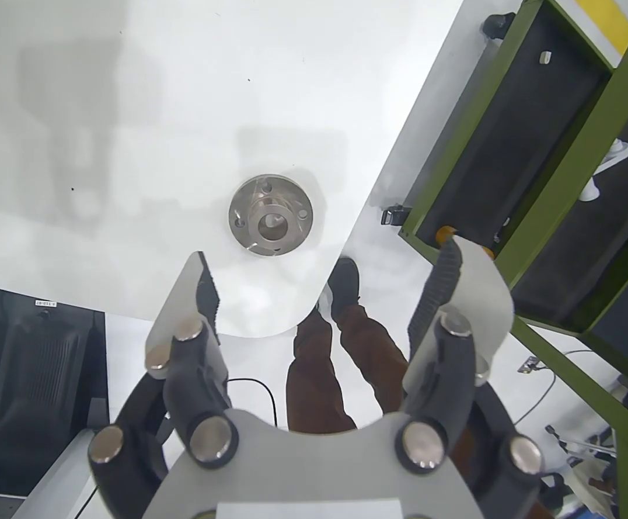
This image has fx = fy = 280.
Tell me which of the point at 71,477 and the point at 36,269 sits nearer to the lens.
The point at 36,269
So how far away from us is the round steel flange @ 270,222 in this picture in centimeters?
Around 17.9 cm
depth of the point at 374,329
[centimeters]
Around 79.0 cm
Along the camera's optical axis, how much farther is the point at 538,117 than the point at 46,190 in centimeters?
Around 57.4 cm
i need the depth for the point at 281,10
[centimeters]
Around 14.1 cm
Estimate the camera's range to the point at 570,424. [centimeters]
Around 237.2 cm
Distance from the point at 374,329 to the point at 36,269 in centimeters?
Around 72.6 cm
